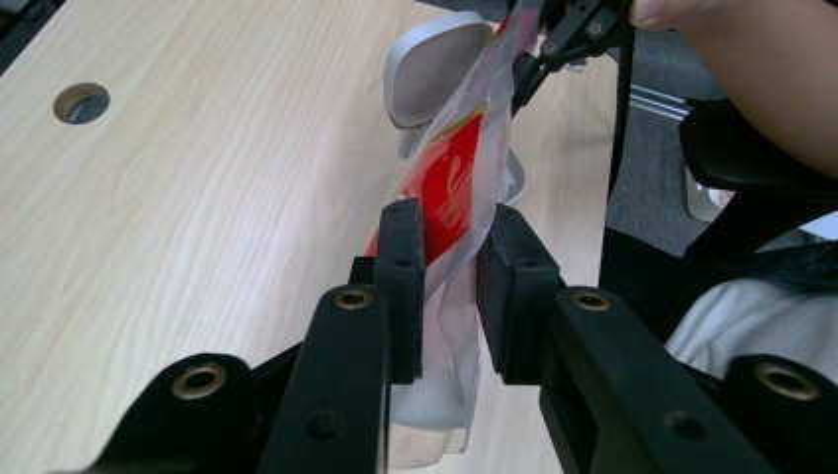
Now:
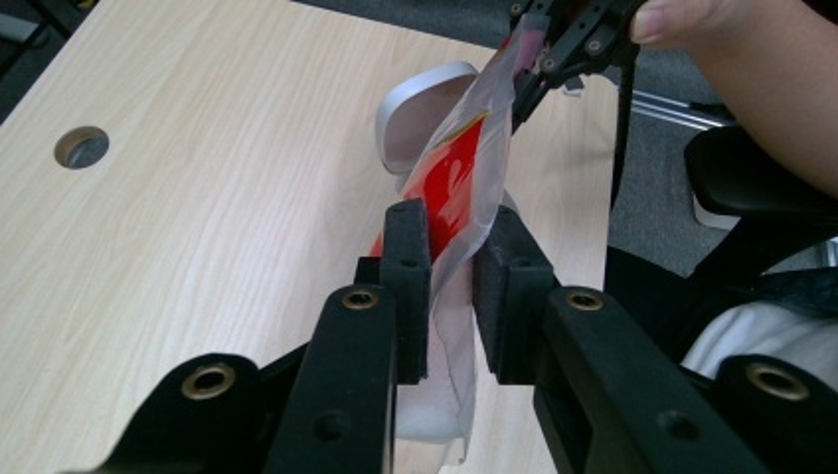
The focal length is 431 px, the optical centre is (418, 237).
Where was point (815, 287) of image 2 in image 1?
[800, 263]
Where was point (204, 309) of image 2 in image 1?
[204, 265]
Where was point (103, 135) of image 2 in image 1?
[104, 92]
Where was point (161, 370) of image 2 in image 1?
[158, 322]
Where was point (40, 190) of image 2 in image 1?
[39, 143]
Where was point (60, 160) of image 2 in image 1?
[59, 115]
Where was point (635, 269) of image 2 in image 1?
[628, 246]
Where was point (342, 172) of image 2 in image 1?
[345, 138]
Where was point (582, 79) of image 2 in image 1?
[583, 58]
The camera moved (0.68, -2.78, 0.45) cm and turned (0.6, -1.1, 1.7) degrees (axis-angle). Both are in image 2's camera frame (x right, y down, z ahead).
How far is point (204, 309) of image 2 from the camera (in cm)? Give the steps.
Match in image 1: (204, 265)
Lens distortion: small
Corrected for the turn = (204, 265) rotated by (-0.6, 1.1, -1.7) degrees = (215, 275)
Parallax in y = 275 - 309 = -34 px
Pixels from centre = 275 - 237 = 38 px
Depth = (focal length · move down - pixels from centre · move ahead) / parallax = (431 · (-2.78) - 38 · 0.45) / (-34) = (-1198.18 - 17.1) / (-34) = -1215.28 / (-34) = 35.7 cm
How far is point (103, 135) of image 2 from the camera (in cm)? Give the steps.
Match in image 1: (104, 92)
Lens distortion: small
Corrected for the turn = (104, 92) rotated by (-0.6, 1.1, -1.7) degrees = (114, 108)
Parallax in y = 108 - 135 = -27 px
Pixels from centre = 108 - 237 = -129 px
Depth = (focal length · move down - pixels from centre · move ahead) / parallax = (431 · (-2.78) - (-129) · 0.45) / (-27) = (-1198.18 - (-58.05)) / (-27) = -1140.13 / (-27) = 42.2 cm
